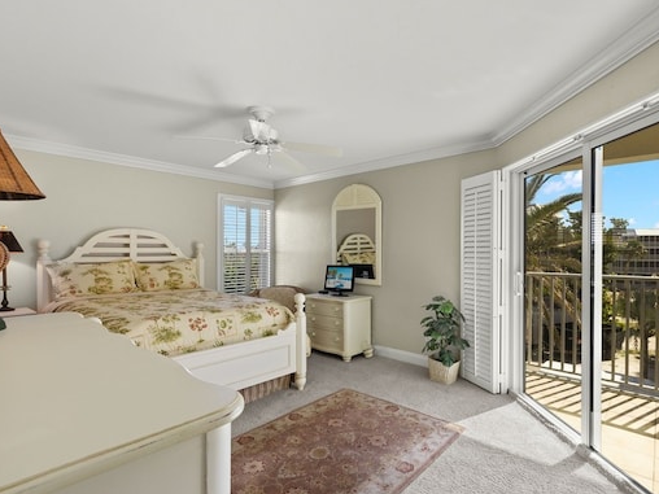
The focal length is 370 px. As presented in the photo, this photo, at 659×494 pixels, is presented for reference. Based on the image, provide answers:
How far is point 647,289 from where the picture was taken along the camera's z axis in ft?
6.29

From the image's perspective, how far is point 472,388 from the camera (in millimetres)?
3333

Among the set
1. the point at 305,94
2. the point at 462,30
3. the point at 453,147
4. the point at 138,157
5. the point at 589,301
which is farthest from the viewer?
the point at 138,157

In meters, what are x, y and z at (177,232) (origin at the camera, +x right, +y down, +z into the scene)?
(-1.96, -0.18, 4.98)

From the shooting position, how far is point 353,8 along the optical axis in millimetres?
1699

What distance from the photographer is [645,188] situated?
1891 millimetres

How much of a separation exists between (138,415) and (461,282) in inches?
134

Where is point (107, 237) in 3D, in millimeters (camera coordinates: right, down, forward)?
(-2475, -97, 4353)

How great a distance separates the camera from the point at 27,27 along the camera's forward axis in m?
1.97

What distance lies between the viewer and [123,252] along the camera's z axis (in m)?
4.49

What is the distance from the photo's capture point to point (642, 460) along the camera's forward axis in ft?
6.46

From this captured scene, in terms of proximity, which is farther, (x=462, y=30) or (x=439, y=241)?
(x=439, y=241)

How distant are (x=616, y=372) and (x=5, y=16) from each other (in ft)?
12.6

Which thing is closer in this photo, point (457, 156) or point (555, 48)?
point (555, 48)

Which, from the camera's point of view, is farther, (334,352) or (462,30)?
(334,352)

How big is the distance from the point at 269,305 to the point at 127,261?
2.01 meters

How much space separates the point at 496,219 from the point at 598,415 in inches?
65.3

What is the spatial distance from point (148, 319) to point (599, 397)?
3085 millimetres

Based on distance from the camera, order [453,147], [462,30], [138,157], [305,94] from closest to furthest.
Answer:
1. [462,30]
2. [305,94]
3. [453,147]
4. [138,157]

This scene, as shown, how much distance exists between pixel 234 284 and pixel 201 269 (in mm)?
605

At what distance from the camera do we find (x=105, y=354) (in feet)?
3.29

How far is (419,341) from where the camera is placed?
405cm

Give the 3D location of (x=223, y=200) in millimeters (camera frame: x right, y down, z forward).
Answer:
(-1488, -662, 5419)
